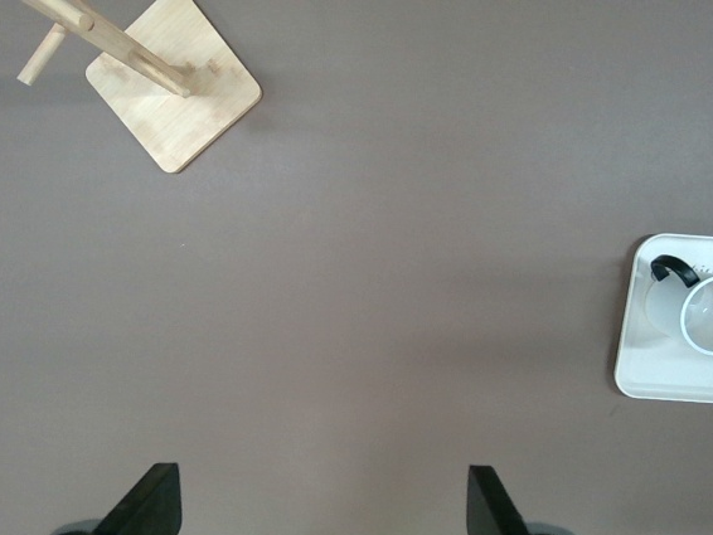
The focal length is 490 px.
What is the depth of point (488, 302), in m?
0.644
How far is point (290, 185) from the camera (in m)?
0.621
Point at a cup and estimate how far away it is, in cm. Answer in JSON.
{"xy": [707, 314], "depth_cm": 63.6}
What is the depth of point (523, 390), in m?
0.666
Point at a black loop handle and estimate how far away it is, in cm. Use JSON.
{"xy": [665, 263], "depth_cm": 57.5}
